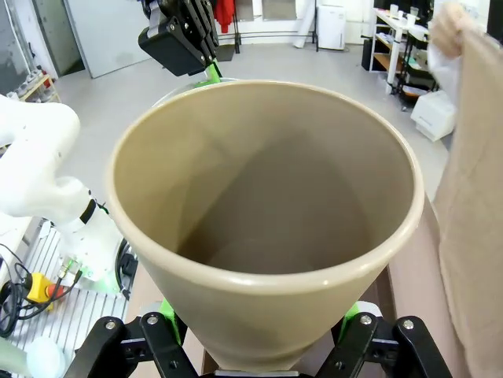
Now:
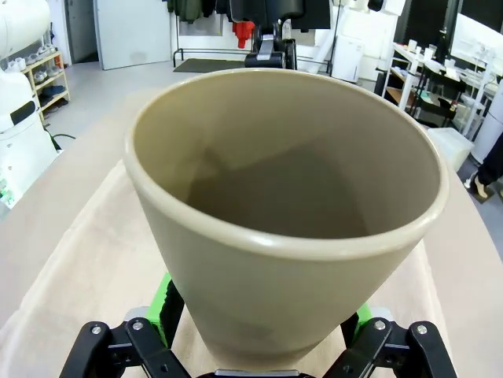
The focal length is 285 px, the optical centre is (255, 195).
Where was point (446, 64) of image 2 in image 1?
[429, 27]
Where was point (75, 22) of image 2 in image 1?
[53, 36]
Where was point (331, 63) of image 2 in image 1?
[316, 34]
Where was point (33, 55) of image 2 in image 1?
[22, 85]
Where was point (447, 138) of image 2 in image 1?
[438, 103]
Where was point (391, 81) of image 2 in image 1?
[377, 46]
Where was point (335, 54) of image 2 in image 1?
[319, 25]
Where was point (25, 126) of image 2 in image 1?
[91, 220]
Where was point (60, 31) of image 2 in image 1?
[40, 48]
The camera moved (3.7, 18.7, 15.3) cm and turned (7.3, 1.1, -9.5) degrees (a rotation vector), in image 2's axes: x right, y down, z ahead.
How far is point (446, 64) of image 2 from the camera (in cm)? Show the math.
Match in image 1: (429, 27)
Lens distortion: too large to triangulate
Depth: about 197.9 cm
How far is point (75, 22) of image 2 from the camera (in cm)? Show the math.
Match in image 1: (53, 36)
Lens distortion: too large to triangulate
Depth: about 348.2 cm
